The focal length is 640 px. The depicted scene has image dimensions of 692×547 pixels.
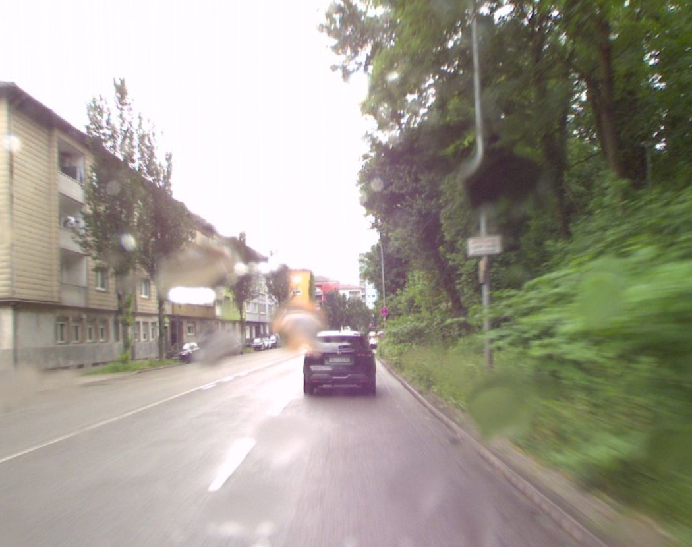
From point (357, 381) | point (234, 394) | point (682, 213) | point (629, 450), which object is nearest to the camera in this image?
point (629, 450)

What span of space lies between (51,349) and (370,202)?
18148 mm

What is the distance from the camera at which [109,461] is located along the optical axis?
25.6 feet

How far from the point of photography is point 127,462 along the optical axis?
25.1 feet

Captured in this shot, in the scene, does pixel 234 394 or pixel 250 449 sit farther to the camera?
pixel 234 394

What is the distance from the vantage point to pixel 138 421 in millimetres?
11505

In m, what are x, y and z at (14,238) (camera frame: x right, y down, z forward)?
(-15.22, -1.51, 29.06)

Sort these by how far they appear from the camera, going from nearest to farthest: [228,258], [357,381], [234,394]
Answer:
1. [357,381]
2. [234,394]
3. [228,258]

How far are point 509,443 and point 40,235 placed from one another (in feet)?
97.7

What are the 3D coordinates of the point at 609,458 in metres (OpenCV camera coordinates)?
(2.09, 1.46, 5.03)

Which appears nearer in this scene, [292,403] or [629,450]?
[629,450]

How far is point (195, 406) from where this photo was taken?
1366 centimetres

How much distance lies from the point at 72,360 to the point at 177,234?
9976 millimetres

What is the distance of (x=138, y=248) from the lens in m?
31.8

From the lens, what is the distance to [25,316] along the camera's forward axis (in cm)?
2965

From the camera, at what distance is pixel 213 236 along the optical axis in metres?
67.5

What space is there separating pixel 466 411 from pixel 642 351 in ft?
20.2

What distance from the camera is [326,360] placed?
14896mm

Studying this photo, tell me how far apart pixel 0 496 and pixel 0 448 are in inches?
138

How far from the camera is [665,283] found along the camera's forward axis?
168 inches

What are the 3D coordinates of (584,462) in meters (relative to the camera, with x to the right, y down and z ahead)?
(1.84, 1.46, 4.91)

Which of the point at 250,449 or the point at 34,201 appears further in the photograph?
the point at 34,201

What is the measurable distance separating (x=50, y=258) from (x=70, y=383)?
10.0m
